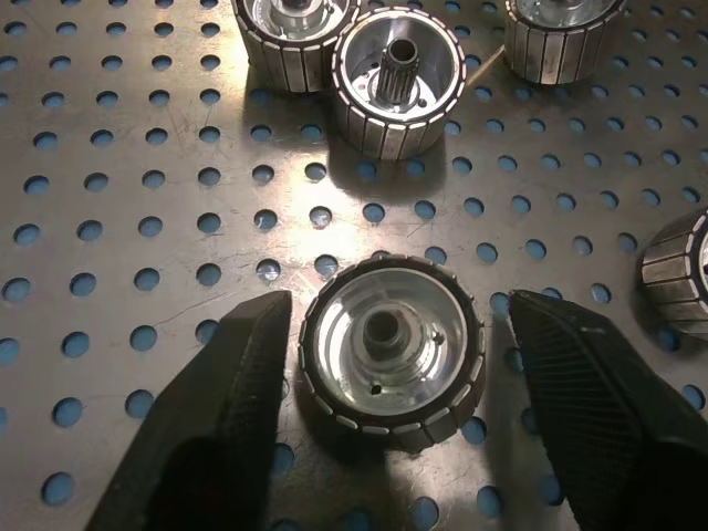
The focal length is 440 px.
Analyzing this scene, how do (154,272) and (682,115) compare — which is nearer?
(154,272)

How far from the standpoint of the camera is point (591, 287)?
124mm

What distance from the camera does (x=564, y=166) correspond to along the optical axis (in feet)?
0.454

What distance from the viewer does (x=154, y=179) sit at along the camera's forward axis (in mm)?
124

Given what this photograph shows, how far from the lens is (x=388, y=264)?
0.099m

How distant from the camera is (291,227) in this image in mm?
121

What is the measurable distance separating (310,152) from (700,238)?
4.13 inches

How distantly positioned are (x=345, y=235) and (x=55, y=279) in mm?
75

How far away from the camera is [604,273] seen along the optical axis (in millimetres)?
125

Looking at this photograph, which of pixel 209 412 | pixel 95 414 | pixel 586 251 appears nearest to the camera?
pixel 209 412

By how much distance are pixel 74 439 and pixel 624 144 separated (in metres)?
0.178

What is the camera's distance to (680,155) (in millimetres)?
145

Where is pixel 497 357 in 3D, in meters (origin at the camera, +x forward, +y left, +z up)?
(0.112, -0.037, -0.023)

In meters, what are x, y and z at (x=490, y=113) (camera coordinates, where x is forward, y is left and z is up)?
(0.145, -0.045, 0.052)

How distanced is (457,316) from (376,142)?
0.058m

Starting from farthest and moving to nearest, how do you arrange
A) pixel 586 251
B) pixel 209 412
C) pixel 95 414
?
pixel 586 251, pixel 95 414, pixel 209 412

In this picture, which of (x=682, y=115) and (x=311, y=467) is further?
(x=682, y=115)

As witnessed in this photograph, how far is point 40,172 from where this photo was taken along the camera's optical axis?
0.393 feet

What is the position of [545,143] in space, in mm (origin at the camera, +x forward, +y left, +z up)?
(142, -63, 41)

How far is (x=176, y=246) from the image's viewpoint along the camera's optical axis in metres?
0.115

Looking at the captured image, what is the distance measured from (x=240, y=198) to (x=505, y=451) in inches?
3.72

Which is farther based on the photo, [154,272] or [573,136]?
[573,136]
